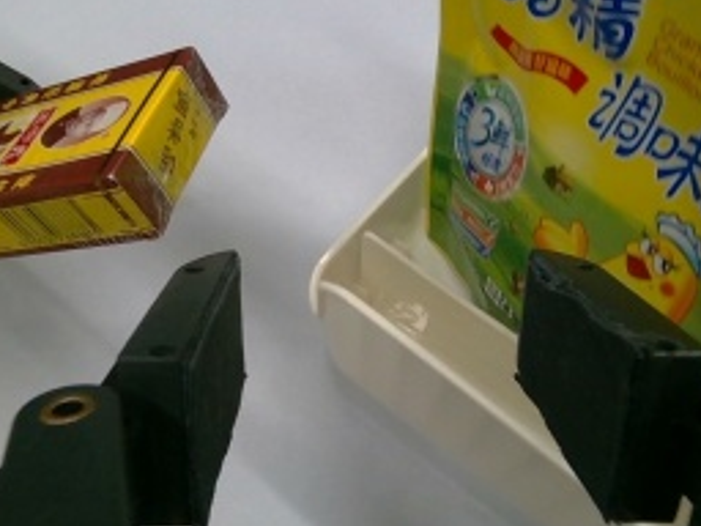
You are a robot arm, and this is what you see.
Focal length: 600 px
Guess how far the spot at column 20, row 165 is from the lens. Measure in cm. No need to be exact. Leave out the unit.
17

Depth to the spot at column 286, row 508, please. Measure in cm. No need to be exact. Leave out the unit.
23

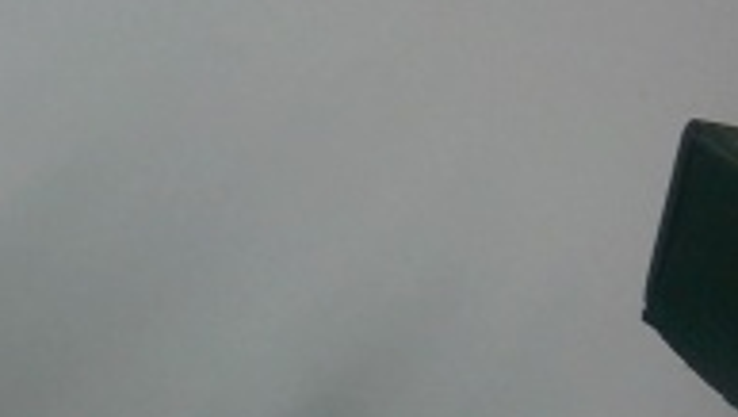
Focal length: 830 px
Guess how far the spot at column 713, row 13 is from the lens. Measure in cm. No need to be exact. Leave out the unit.
27

Depth to the spot at column 567, row 304, please. Measure in cm. No need to be exact. Leave out the unit.
20

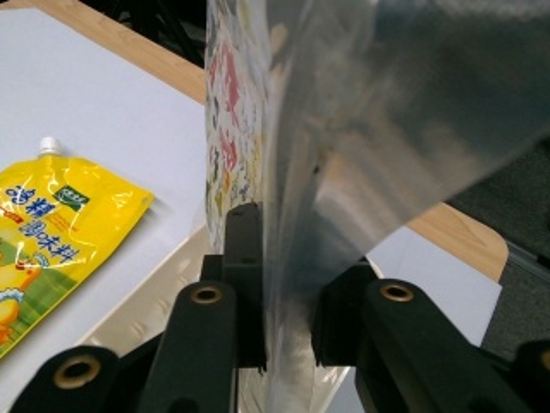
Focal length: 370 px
Guess how far the spot at column 306, row 214 is from the lens. Measure in cm. No need to be exact. Leave out the unit.
6

Depth to the spot at column 57, row 188, please. Measure in cm. No need to be exact. Leave out the unit.
35

